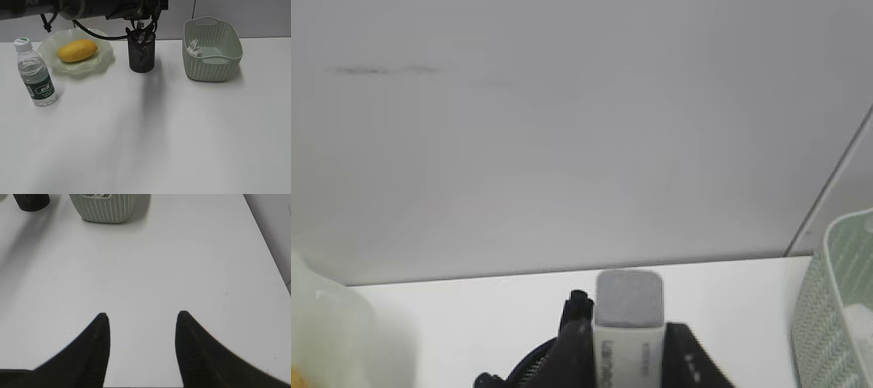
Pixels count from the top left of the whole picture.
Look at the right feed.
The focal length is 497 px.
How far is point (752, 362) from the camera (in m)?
0.319
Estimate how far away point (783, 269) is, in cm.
37.0
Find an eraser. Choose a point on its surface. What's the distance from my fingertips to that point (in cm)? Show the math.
Where the fingertips would meet: pixel (627, 374), depth ~ 12.0 cm
Eraser: pixel (627, 381), depth ~ 9.8 cm
Forward = object depth - fingertip depth = 9.8 - 12.0 = -2.2 cm
Right of the fingertips ~ 0.0 cm
Down from the fingertips ~ -0.5 cm
Distance = sqrt(forward**2 + right**2 + down**2) = sqrt((-2.2)**2 + 0.0**2 + (-0.5)**2) = 2.3 cm
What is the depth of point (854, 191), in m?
0.337
